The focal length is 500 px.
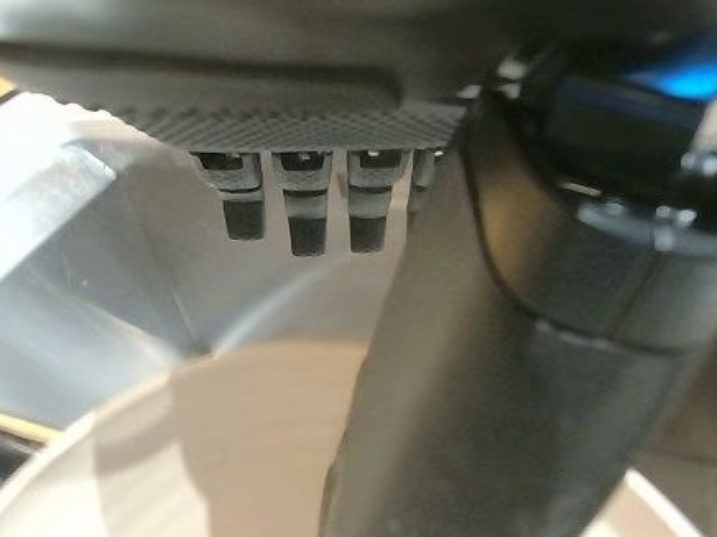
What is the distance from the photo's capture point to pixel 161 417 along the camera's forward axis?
15.4 cm

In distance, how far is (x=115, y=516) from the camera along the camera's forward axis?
15.3 centimetres

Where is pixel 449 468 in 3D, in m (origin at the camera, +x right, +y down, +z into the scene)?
(0.011, 0.024, 0.060)

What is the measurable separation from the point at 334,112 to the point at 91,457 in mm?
138

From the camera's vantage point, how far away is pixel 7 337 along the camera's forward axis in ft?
0.968

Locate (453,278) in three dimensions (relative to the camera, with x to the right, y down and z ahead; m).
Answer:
(0.010, 0.001, 0.055)

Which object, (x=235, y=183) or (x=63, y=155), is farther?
(x=63, y=155)

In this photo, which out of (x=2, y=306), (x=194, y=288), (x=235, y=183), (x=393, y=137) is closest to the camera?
(x=393, y=137)

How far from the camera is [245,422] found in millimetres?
152

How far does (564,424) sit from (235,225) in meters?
0.115

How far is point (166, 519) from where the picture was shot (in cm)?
15.5

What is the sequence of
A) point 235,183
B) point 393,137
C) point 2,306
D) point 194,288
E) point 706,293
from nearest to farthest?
point 706,293 → point 393,137 → point 235,183 → point 2,306 → point 194,288

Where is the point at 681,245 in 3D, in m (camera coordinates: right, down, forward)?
(0.029, -0.002, 0.046)

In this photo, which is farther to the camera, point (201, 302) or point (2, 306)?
point (201, 302)

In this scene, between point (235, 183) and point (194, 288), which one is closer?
point (235, 183)

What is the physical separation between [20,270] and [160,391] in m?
0.212

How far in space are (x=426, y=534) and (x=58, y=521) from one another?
13.1cm

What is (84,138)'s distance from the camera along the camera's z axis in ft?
1.139

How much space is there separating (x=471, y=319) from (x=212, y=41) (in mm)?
40

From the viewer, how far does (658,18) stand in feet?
0.166

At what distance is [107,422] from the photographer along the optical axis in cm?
15.1

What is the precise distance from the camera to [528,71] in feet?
0.172

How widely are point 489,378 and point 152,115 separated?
57mm
